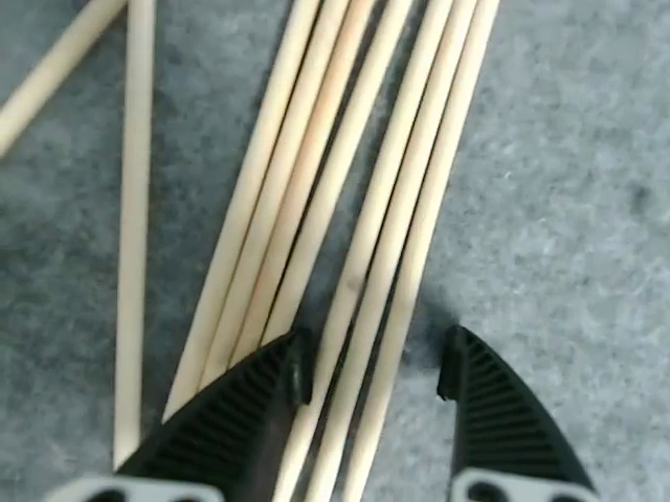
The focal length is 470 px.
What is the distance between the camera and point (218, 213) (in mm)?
115

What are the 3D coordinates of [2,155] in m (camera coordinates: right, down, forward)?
(-0.081, -0.023, 0.110)

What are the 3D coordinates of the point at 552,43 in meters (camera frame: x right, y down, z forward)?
(0.053, -0.054, 0.122)

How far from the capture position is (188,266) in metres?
0.114

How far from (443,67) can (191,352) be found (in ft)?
0.304

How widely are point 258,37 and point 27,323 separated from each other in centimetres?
8.8

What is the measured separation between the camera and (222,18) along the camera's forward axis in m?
0.116

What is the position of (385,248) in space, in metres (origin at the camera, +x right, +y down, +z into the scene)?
(0.009, -0.001, 0.115)

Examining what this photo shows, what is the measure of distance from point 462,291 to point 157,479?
0.078 metres

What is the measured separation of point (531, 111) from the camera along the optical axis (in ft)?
0.398

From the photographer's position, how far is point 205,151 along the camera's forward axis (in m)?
0.115

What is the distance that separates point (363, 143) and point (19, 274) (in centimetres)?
8.7

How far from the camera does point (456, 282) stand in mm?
119

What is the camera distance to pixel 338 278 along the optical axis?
0.385ft

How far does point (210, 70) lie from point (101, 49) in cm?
2.6

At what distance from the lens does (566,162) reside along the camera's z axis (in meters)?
0.122

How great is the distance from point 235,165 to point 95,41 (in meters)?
0.044

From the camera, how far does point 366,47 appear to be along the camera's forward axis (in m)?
0.118
